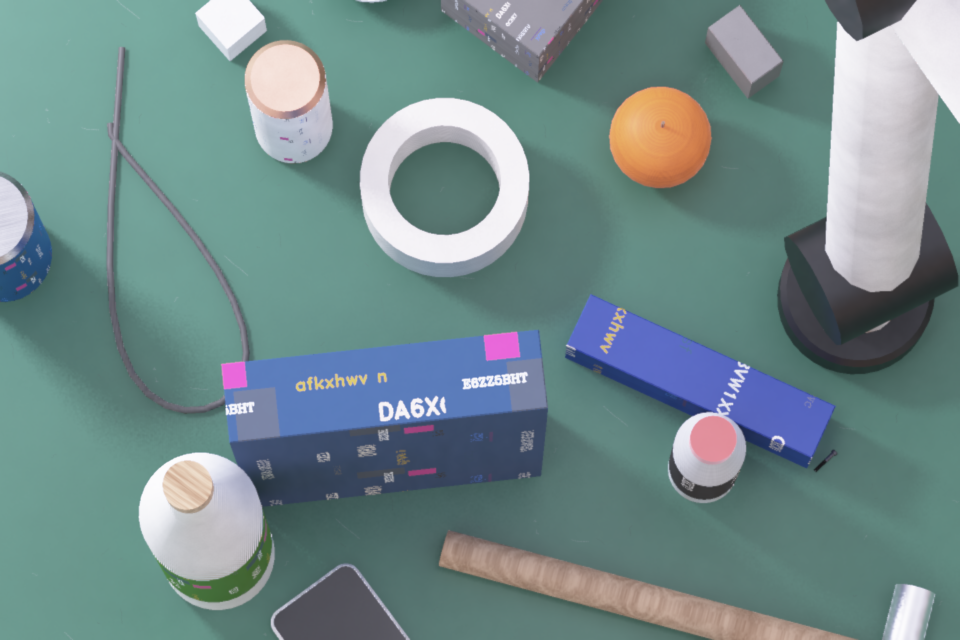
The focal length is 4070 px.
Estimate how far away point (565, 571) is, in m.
2.70
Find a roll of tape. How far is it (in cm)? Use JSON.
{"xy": [435, 129], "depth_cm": 274.8}
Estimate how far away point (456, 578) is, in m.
2.73
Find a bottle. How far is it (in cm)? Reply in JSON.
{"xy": [207, 530], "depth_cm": 250.1}
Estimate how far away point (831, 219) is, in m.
2.53
